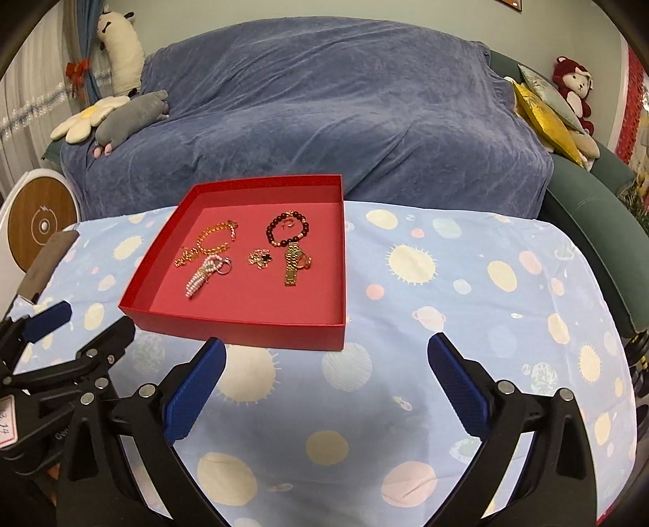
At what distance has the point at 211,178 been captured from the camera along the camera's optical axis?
77.2cm

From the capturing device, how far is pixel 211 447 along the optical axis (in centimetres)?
15.9

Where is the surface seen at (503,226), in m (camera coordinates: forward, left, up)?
(0.354, -0.314, 0.065)

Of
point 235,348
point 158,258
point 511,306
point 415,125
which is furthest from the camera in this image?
point 415,125

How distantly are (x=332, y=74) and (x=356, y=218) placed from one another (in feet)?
3.02

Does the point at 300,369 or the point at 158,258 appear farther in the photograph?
the point at 158,258

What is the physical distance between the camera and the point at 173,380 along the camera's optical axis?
0.07 metres

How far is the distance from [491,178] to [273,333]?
2.970 ft

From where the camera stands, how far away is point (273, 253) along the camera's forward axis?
31.5cm

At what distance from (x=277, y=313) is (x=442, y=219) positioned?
0.29 meters

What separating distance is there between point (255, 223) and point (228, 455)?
0.30 metres

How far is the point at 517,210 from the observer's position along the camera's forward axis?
29.80 inches

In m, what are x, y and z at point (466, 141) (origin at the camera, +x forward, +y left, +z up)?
(0.690, -0.490, 0.421)

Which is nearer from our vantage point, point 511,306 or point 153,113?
point 511,306

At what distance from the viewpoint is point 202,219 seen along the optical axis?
0.37m

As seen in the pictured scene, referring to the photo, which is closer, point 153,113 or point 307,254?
point 307,254

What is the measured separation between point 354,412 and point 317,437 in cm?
4.0

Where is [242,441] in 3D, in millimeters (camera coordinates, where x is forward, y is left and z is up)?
(167, 70, -153)

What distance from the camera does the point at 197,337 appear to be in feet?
0.74

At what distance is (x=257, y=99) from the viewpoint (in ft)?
2.98

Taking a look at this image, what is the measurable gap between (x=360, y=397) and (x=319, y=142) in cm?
71.4

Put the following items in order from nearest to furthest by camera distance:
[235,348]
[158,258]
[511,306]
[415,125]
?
1. [235,348]
2. [511,306]
3. [158,258]
4. [415,125]

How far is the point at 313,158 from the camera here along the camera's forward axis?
2.414ft
